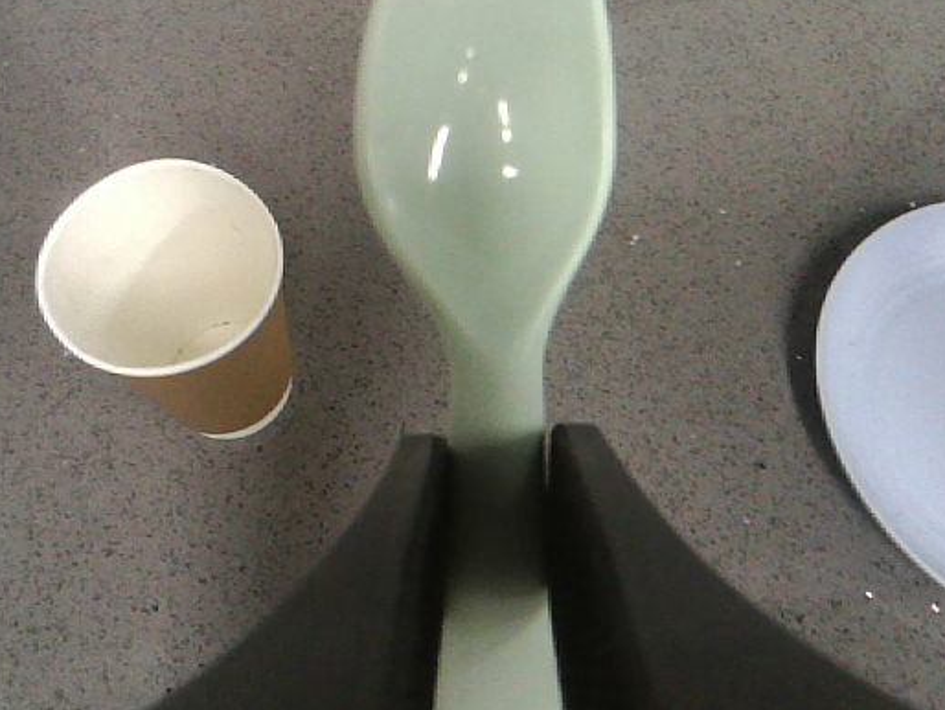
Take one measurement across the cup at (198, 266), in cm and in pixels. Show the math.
Physical size ≈ 8.6 cm
Edges: (125, 382), (249, 188)
Size in pixels = √((249 - 125)² + (382 - 188)²) = 230 px
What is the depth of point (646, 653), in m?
0.069
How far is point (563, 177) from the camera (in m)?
0.120
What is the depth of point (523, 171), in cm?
12.0
